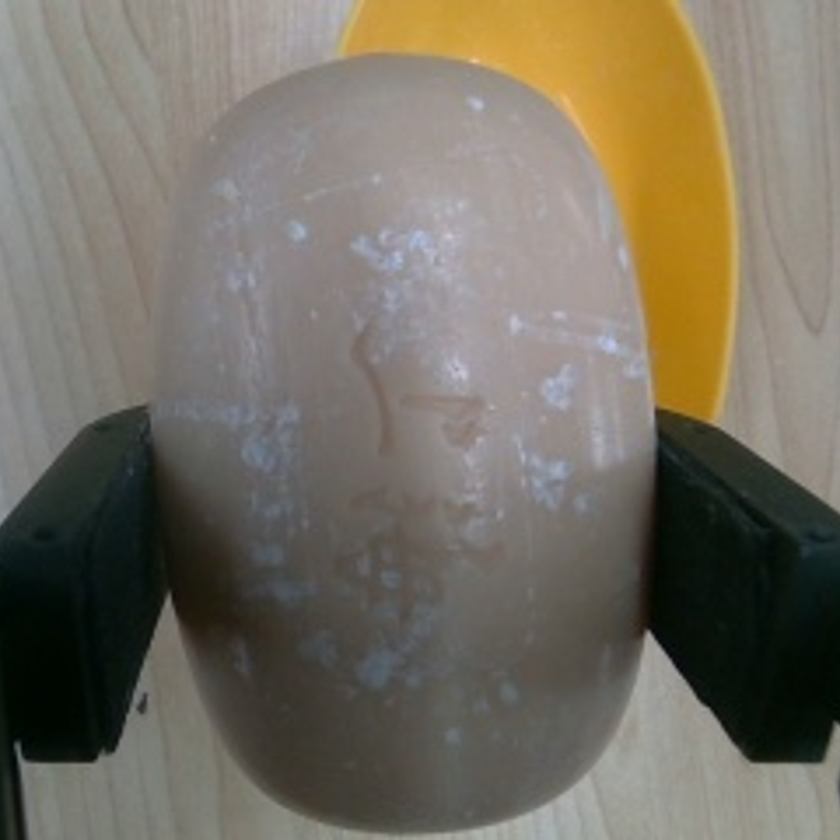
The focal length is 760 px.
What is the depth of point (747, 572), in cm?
7.0
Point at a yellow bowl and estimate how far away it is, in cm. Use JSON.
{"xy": [607, 54], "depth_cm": 13.8}
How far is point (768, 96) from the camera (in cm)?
18.8
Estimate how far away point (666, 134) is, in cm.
13.5
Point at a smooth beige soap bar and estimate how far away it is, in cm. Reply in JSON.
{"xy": [404, 432], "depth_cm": 6.6}
